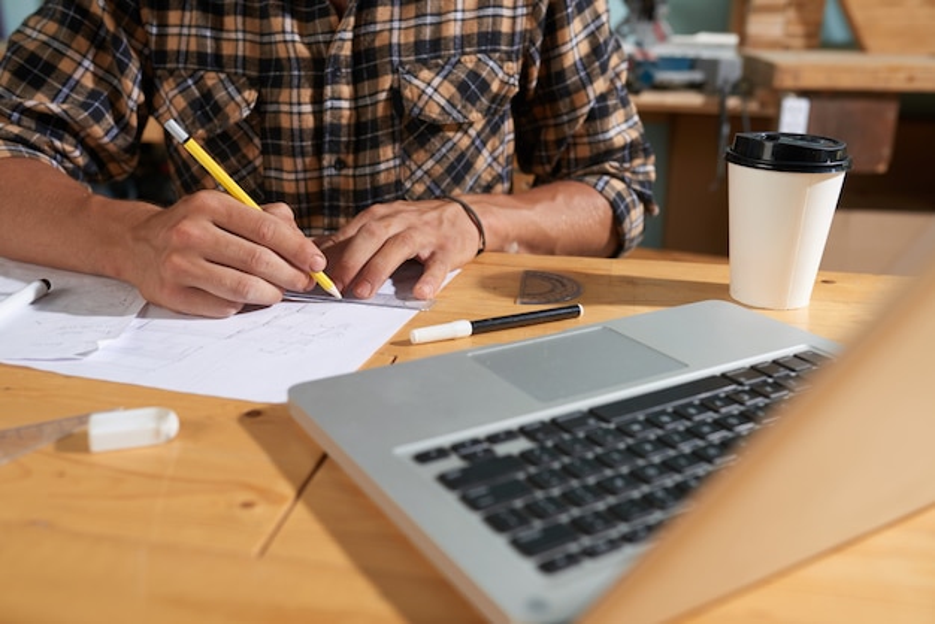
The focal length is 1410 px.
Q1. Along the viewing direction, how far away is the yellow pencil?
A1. From where the picture was taken, the yellow pencil is about 1.095 m away.

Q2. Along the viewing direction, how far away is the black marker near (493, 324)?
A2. From where the picture was taken, the black marker near (493, 324) is about 1.005 m away.

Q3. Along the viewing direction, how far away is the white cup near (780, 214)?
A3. From where the picture was taken, the white cup near (780, 214) is about 1.030 m away.

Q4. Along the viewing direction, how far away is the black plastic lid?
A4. From where the picture was taken, the black plastic lid is about 1.007 m away.

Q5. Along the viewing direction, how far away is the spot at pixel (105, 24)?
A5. From where the picture was taken, the spot at pixel (105, 24) is about 1.398 m away.

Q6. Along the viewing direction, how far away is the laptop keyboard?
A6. From where the picture was taken, the laptop keyboard is about 0.768 m away.

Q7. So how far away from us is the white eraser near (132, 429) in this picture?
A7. The distance from the camera to the white eraser near (132, 429) is 0.832 m.

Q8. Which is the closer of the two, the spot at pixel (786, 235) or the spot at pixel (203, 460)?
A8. Between the spot at pixel (786, 235) and the spot at pixel (203, 460), the one that comes first in depth is the spot at pixel (203, 460).

